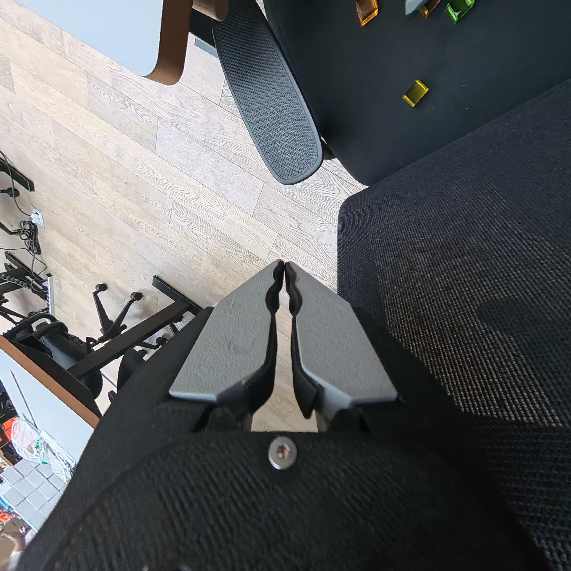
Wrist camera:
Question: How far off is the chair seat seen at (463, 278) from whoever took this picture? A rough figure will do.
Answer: The distance from the camera to the chair seat seen at (463, 278) is 15 cm.

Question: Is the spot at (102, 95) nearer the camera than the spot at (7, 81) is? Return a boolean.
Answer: true

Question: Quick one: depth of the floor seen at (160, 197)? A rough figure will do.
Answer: The range from the camera to the floor seen at (160, 197) is 130 cm.

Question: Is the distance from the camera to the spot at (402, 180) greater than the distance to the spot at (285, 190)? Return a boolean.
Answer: false

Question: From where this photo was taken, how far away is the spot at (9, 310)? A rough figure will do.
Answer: The distance from the camera to the spot at (9, 310) is 261 cm.

